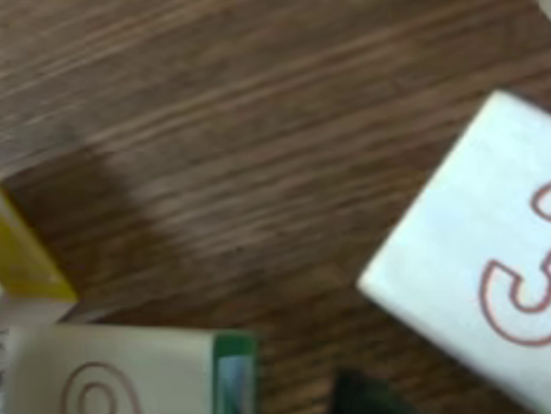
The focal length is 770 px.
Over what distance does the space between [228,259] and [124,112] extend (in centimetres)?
3.4

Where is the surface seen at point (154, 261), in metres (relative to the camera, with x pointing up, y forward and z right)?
(-0.010, 0.136, -0.021)

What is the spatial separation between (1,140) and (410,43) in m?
0.077

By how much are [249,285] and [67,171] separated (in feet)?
0.131

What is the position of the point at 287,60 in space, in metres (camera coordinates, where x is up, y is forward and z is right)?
(0.026, 0.138, 0.002)

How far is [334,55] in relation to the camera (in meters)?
0.136

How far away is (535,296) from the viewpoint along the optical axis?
97 millimetres

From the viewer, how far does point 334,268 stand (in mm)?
131

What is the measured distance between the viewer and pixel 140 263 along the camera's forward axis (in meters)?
0.137

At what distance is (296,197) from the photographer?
5.27 inches

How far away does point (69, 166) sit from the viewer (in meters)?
0.141

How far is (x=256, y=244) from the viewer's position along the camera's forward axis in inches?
5.26

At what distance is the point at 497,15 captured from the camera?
0.133 m

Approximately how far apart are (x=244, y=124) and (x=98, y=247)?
34mm

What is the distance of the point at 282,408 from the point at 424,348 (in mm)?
24

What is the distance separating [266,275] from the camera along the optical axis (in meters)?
0.133

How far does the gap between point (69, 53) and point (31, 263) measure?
4.3 centimetres

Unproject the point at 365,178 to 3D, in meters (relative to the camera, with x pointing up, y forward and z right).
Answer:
(0.005, 0.133, 0.014)
